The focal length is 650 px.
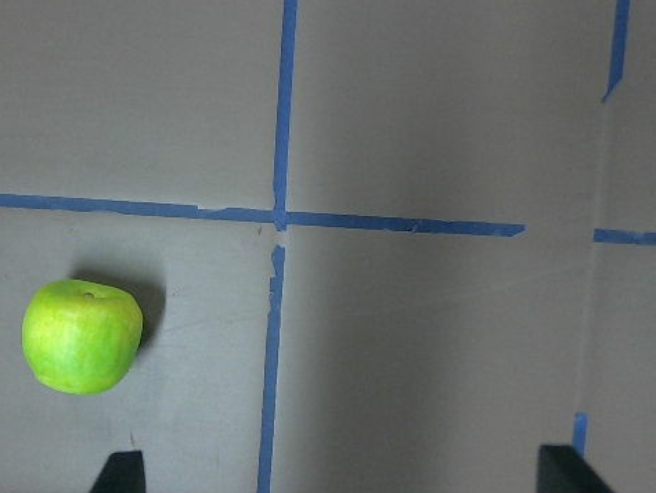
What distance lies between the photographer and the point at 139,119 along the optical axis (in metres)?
0.47

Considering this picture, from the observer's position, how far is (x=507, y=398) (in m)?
0.51

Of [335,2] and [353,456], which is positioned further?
[353,456]

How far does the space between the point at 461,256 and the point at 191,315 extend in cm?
20.8

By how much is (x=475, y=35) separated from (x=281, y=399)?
1.004 ft

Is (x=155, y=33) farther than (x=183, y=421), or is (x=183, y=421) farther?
(x=183, y=421)

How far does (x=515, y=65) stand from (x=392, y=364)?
238 mm

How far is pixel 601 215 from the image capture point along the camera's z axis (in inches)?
19.12

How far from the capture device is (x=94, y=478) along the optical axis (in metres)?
0.51

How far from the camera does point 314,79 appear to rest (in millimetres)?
467

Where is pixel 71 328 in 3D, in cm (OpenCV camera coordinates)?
(-17.2, 5.5, 42.7)

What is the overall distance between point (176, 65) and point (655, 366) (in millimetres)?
422

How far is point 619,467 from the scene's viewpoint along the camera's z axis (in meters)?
0.52

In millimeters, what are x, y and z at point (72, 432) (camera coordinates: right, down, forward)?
(-200, 146, 502)

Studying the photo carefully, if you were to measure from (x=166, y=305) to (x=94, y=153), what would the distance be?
0.13 m

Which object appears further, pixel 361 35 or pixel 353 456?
pixel 353 456

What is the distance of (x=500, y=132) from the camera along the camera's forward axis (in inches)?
18.72

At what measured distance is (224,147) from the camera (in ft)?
1.55

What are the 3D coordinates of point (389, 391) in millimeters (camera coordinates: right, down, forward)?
(47, 111, 503)

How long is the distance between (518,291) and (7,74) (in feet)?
1.35

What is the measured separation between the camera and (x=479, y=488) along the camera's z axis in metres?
0.52
